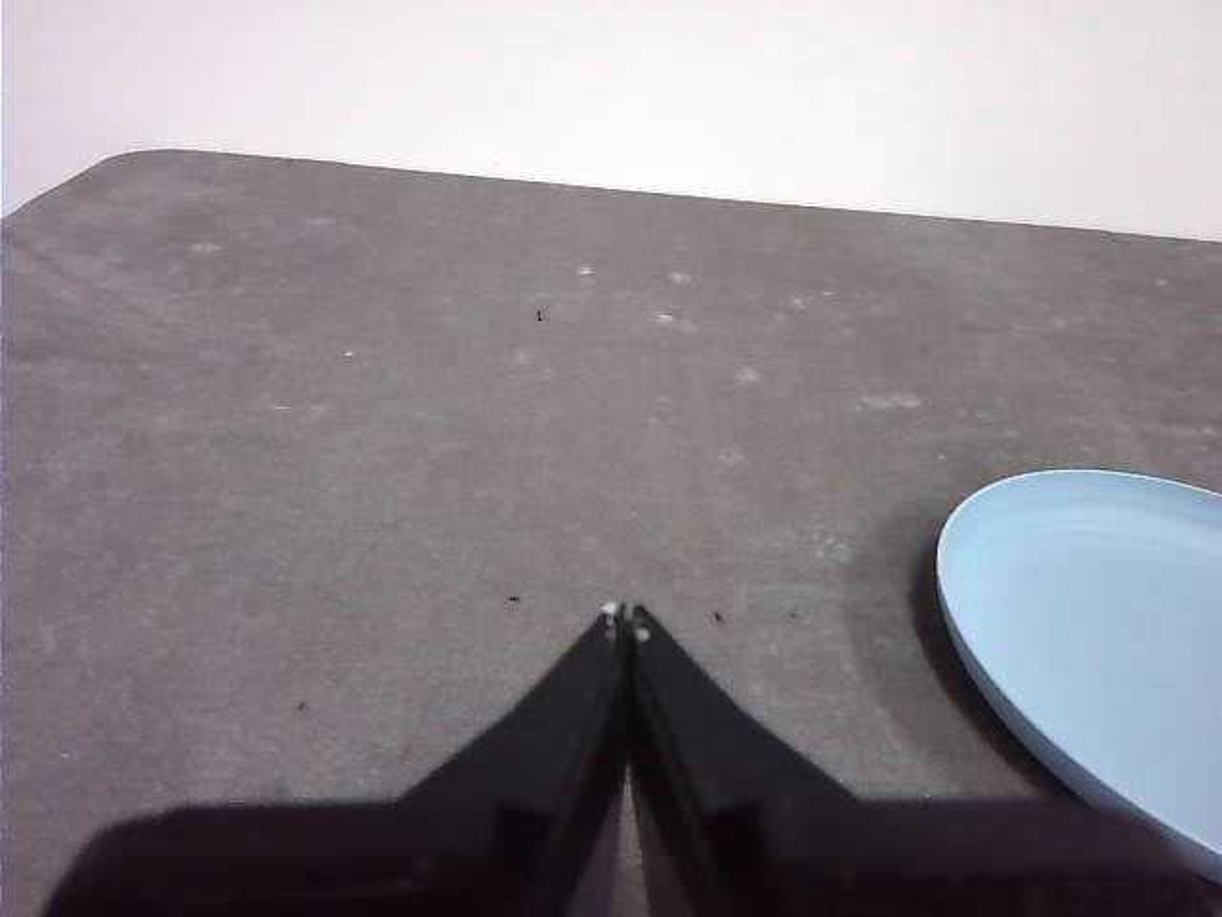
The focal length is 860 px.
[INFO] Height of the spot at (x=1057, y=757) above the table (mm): 20
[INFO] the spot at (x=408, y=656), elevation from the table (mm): 0
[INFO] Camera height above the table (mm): 211
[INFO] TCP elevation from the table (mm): 116
